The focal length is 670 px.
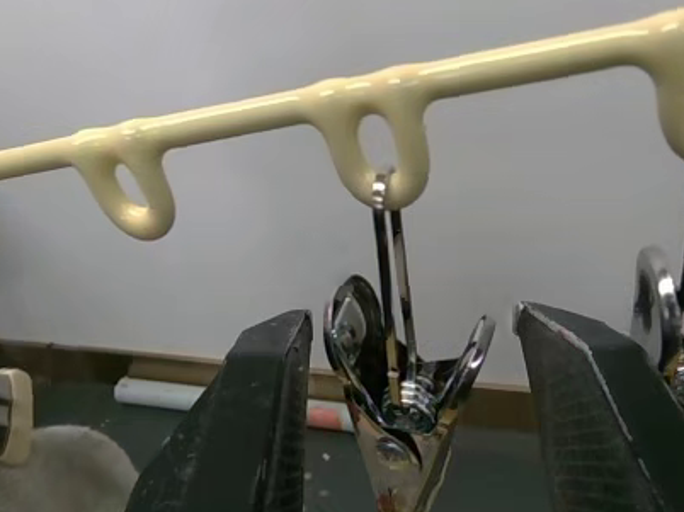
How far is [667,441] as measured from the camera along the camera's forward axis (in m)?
0.07

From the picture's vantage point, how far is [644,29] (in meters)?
0.10

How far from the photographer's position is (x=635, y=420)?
0.07 meters

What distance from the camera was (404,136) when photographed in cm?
11.3

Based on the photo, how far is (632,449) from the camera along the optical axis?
0.07 meters

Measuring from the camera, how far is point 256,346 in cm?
8.6

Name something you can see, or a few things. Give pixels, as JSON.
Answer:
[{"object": "empty clip", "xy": [395, 403]}]

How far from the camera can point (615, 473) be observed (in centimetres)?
6.8
